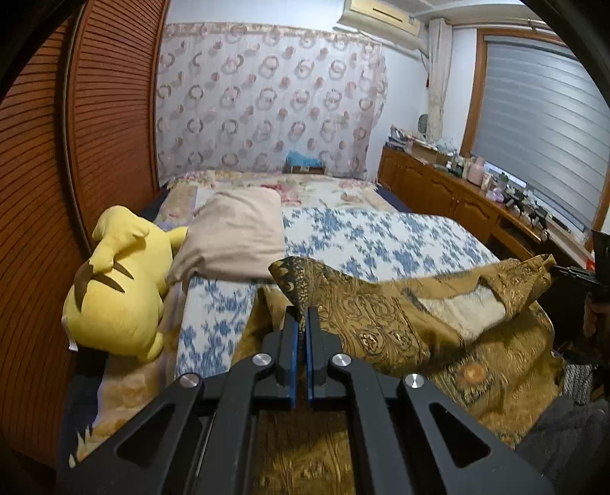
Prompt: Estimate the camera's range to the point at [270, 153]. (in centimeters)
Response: 207.5cm.

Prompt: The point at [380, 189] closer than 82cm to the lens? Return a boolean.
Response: False

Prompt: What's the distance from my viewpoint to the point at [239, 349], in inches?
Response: 8.3in.

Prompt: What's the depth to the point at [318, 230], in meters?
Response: 0.441m.

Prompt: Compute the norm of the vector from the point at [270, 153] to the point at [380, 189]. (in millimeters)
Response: 1094mm.

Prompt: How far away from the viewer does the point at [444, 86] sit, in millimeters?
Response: 1565mm.

